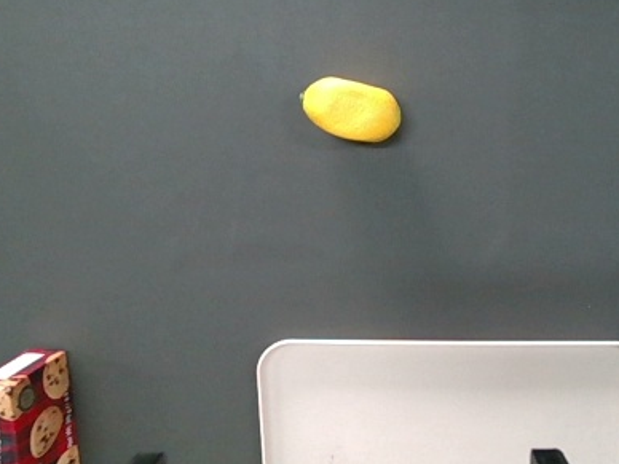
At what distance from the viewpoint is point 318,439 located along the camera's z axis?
0.617 m

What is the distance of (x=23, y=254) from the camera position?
0.637 meters

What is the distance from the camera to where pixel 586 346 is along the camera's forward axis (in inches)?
21.94

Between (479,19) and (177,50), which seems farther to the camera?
(177,50)

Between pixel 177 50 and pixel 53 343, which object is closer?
pixel 177 50

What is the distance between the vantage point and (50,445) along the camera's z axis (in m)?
0.624

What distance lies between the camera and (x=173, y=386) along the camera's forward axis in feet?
2.085

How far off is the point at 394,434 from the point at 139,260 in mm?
301

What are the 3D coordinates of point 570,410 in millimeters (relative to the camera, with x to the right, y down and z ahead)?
(254, 175, 570)

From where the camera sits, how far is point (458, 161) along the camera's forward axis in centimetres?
55.1

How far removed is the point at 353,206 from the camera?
57.4 cm

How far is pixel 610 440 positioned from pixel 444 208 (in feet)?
0.937

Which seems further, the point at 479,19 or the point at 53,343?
the point at 53,343

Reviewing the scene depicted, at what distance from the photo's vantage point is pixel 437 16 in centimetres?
53.3

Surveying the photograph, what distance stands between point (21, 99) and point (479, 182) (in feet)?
1.399

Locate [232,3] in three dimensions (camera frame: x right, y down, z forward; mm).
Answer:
(-66, -199, 562)

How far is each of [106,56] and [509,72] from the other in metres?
0.361

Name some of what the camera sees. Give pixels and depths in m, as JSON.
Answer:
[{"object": "tray", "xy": [455, 455], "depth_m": 0.596}, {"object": "box", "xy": [31, 439], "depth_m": 0.597}]
